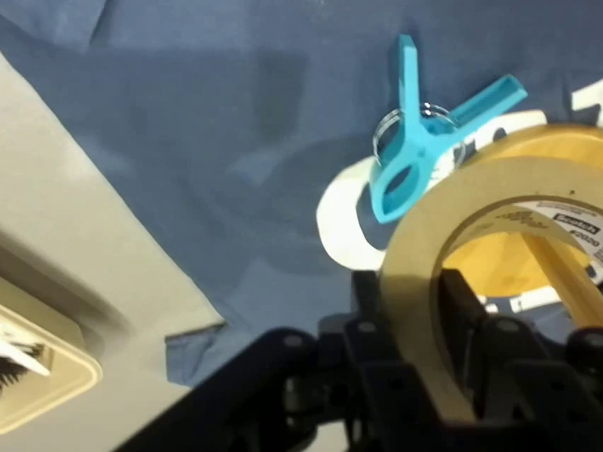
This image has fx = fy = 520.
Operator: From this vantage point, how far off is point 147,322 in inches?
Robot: approximately 18.3in
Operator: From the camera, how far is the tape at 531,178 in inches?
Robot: approximately 6.8in
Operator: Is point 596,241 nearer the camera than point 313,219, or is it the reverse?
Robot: point 596,241
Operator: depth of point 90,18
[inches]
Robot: approximately 10.8in
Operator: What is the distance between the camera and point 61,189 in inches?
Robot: approximately 14.3in
